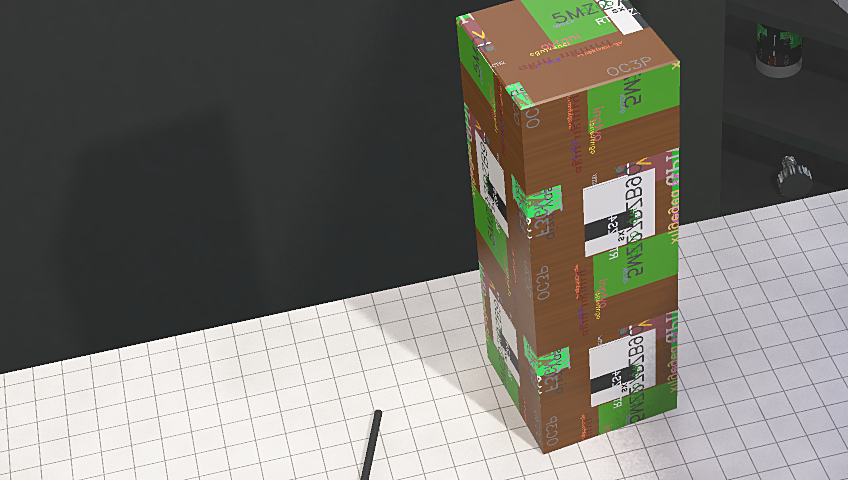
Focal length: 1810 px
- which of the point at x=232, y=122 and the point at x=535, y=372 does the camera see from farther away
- The point at x=232, y=122
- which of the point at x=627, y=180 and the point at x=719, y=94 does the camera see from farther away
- The point at x=719, y=94
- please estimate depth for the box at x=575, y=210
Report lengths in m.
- Approximately 0.742 m
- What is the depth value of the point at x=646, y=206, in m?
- Approximately 0.755 m
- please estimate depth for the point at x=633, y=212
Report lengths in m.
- Approximately 0.755 m
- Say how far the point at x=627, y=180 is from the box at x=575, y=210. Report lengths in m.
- Approximately 0.025 m
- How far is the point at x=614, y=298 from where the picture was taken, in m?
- Approximately 0.783 m
